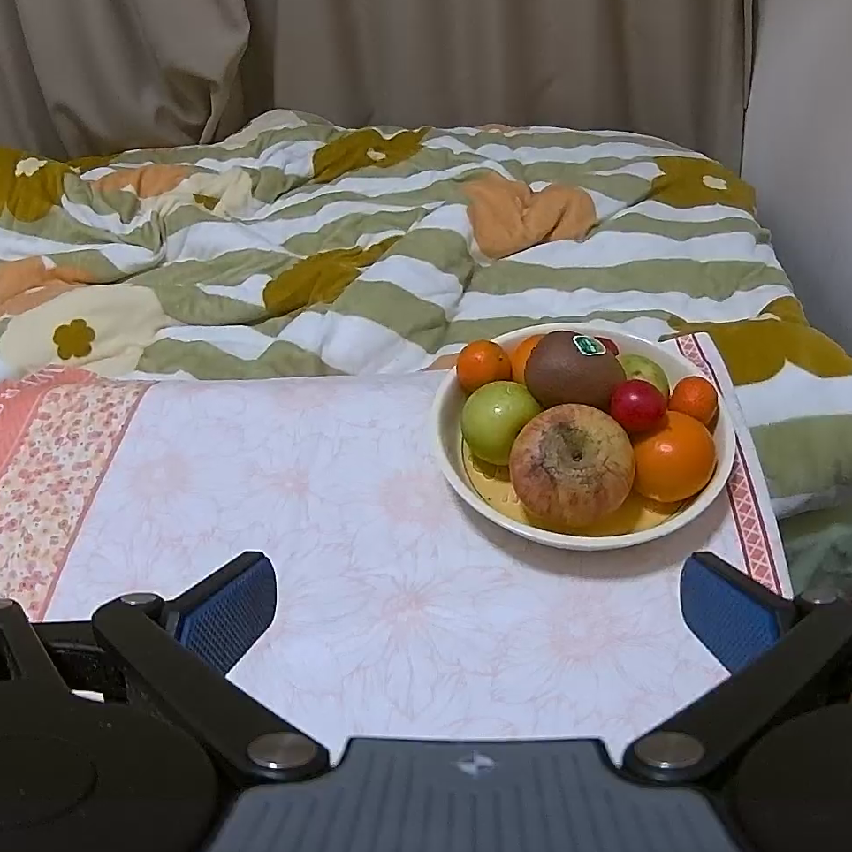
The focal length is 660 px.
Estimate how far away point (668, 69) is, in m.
1.360
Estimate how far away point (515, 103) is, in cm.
143.3
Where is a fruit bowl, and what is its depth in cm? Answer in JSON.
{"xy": [638, 523], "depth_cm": 39.5}
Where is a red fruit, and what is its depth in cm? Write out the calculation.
Position in the image: (638, 407)
Opposite edges: (618, 386), (658, 426)
Span in pixels = sqrt((658 - 618)**2 + (426 - 386)**2) = 57 px
Actual span ~ 3.4 cm
Depth = focal length * actual span / span in pixels = 660 * 3.4 / 57 = 39.4 cm
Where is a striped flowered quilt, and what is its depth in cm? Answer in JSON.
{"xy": [304, 244], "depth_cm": 102.0}
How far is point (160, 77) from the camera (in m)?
1.262
